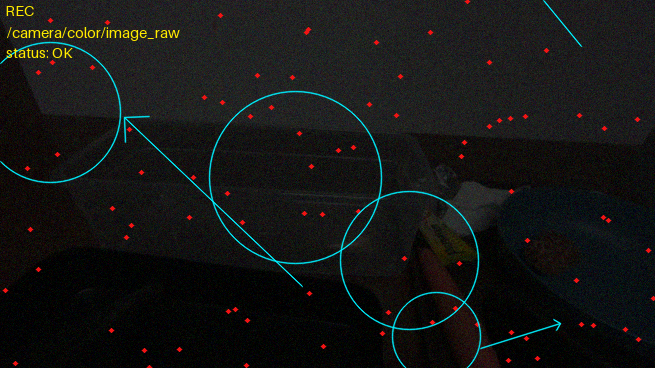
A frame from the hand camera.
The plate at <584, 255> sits 37.3 centimetres from the gripper's fingertips.
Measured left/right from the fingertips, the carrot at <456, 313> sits 9.9 centimetres to the right.
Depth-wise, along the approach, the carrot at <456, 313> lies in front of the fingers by 11.5 centimetres.
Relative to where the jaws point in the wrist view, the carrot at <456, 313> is 13.0 centimetres down.
